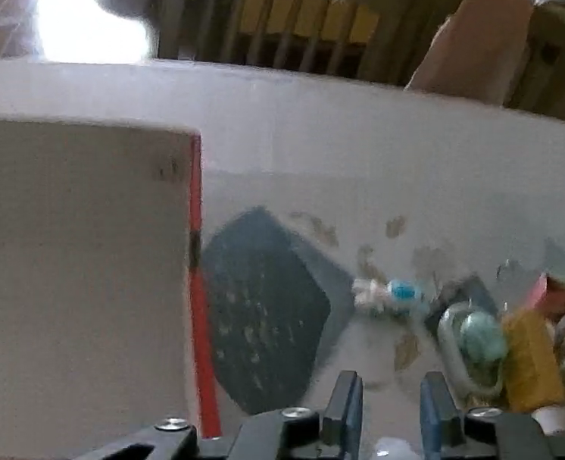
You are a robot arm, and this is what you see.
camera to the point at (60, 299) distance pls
0.376 metres
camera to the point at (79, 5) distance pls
2.348 metres
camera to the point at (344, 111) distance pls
0.621 metres
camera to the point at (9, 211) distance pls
0.352 metres
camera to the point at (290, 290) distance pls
0.427 metres
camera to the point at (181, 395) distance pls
0.346 metres
